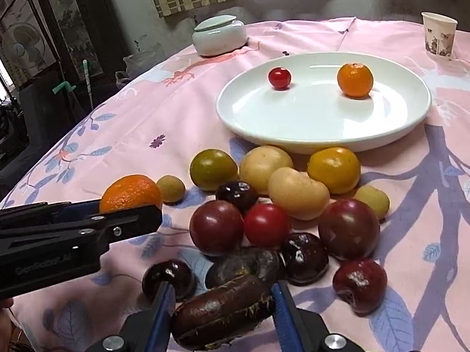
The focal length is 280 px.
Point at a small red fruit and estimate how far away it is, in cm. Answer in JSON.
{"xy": [266, 221], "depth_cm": 18.8}
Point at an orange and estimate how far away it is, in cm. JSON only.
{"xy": [355, 80], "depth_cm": 28.0}
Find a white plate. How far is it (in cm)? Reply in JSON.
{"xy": [309, 117], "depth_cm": 29.7}
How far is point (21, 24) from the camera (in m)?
1.298
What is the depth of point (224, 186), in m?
0.224
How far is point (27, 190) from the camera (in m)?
0.405
